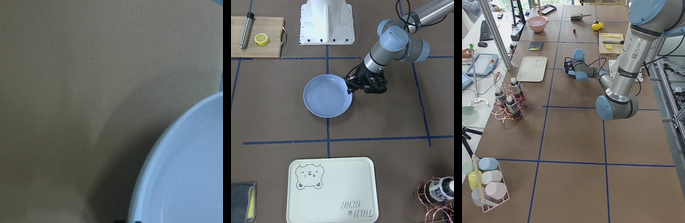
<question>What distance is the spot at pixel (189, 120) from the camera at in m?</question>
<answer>Maybe 0.180 meters.</answer>
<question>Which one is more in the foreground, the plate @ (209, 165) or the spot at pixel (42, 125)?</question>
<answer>The spot at pixel (42, 125) is the nearer one.</answer>
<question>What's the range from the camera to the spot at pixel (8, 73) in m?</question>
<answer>0.138 meters from the camera.</answer>
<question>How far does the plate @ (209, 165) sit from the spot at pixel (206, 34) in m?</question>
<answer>roughly 0.116 meters</answer>
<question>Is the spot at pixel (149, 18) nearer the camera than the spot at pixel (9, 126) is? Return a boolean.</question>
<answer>false</answer>
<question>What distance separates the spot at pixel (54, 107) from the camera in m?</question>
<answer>Maybe 0.150 meters.</answer>
